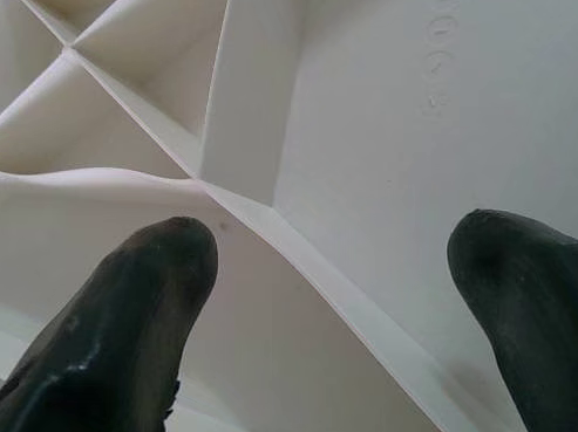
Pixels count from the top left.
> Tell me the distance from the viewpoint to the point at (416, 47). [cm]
The point at (416, 47) sits about 13.6 centimetres away.
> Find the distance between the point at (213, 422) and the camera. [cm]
Close to 13.8 centimetres.
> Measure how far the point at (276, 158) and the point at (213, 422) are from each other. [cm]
Around 8.1 centimetres, point to point.
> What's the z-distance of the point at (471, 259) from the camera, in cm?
The point at (471, 259) sits about 9.0 centimetres away.
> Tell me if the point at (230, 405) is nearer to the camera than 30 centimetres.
yes
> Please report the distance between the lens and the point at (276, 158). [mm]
153 millimetres, roughly.
